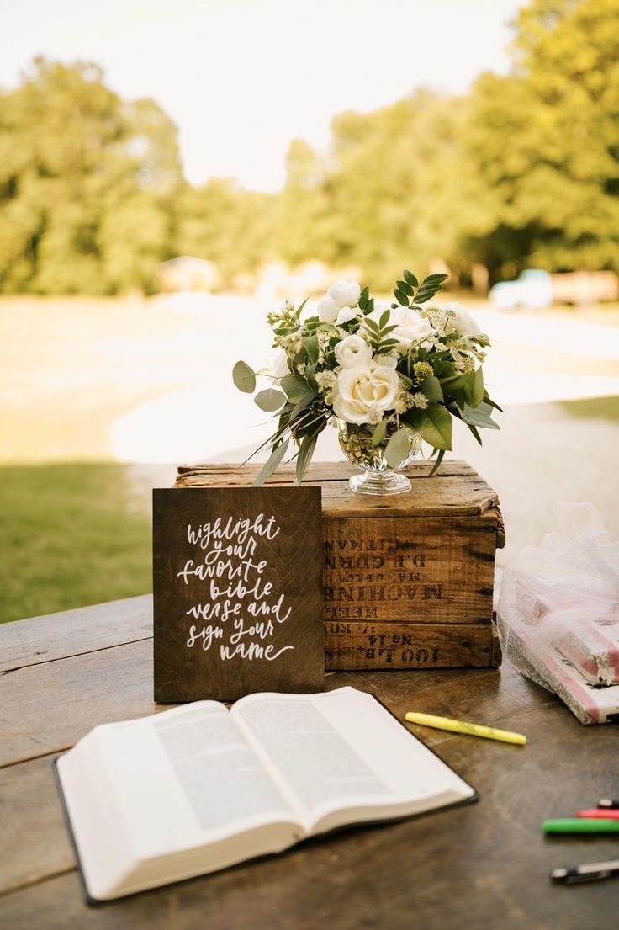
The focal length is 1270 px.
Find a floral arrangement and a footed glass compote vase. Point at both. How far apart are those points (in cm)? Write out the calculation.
Floral arrangement: at (372, 371), depth: about 141.1 cm
Footed glass compote vase: at (374, 459), depth: about 150.2 cm
Offset across the image: about 9.8 cm
Depth offset = 150.2 - 141.1 = 9.1 cm
Straight-line distance = sqrt(offset across the image^2 + depth offset^2) = sqrt(9.8^2 + 9.1^2) = 13.4 cm
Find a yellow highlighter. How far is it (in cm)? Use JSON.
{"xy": [466, 728], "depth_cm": 131.2}
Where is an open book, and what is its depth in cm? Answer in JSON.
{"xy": [239, 784], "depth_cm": 118.1}
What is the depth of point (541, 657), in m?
1.421
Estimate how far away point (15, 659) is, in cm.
149.5
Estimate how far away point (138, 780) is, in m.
1.199
